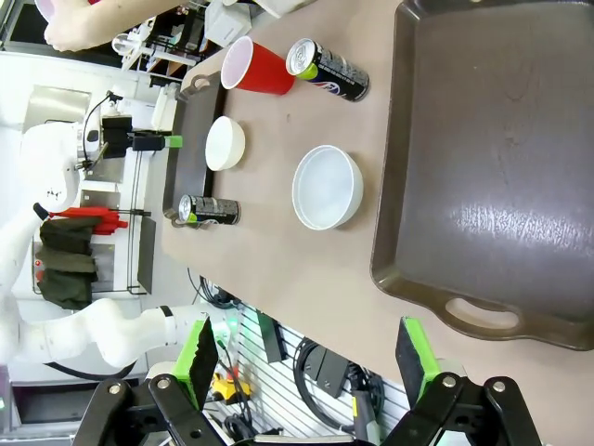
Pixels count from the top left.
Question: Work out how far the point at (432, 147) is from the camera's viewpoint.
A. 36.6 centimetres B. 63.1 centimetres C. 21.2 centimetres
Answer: A

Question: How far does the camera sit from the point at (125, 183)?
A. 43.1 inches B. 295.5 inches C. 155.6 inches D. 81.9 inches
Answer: C

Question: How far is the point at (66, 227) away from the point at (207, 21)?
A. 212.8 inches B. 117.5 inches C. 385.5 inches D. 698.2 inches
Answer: B

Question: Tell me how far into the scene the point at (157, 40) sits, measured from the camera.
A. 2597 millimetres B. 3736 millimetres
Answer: A

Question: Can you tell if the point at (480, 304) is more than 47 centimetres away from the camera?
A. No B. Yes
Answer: A

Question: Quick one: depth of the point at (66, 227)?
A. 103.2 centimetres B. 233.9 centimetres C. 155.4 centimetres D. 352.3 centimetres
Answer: D

